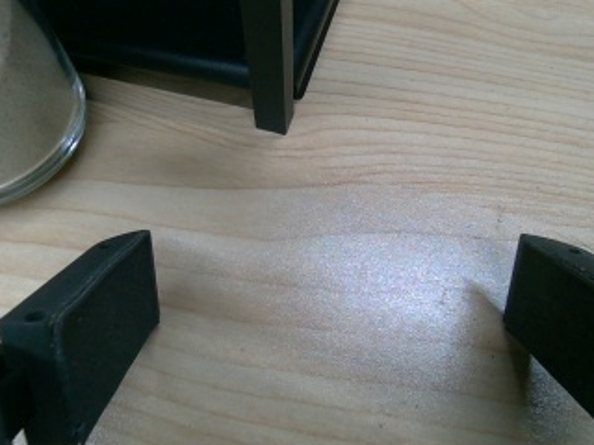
Measured from the camera, the farther of pixel 136,108 and pixel 188,340 is pixel 136,108.
Pixel 210,238 is at a depth of 13 cm.
Going straight from pixel 216,154 to pixel 210,238 covers 3 cm.
Pixel 413,355 and pixel 216,154 differ in depth, and the closer of them is pixel 413,355.
The estimated depth of pixel 167,390 from the camera is 11 cm.
The camera sees pixel 463,319 at a depth of 12 cm.
The estimated distance from pixel 463,319 to pixel 413,355 is 2 cm.
